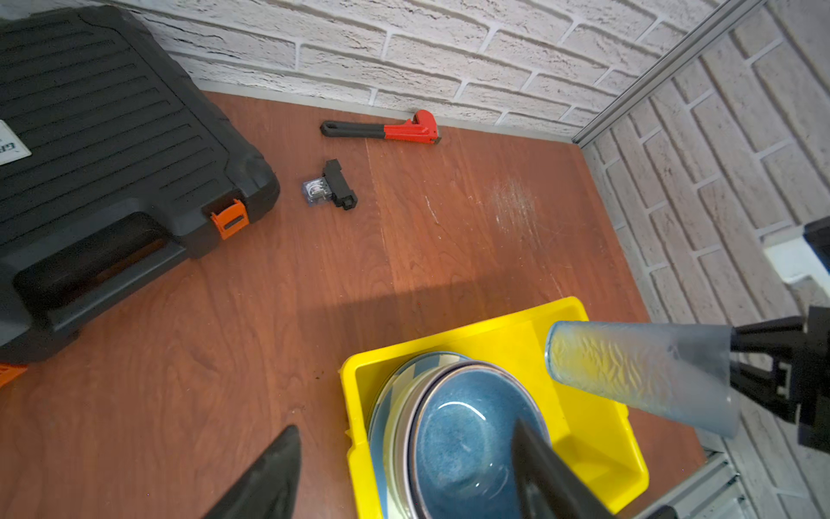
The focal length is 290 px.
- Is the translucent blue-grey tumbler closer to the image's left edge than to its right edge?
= no
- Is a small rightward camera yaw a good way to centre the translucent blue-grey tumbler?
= yes
